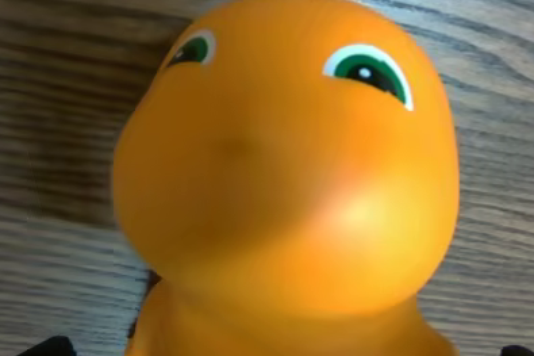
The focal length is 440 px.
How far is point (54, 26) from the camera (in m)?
0.102
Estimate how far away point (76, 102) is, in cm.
10.8
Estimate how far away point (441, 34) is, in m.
0.117
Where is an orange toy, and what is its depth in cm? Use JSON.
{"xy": [284, 173], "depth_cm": 5.8}
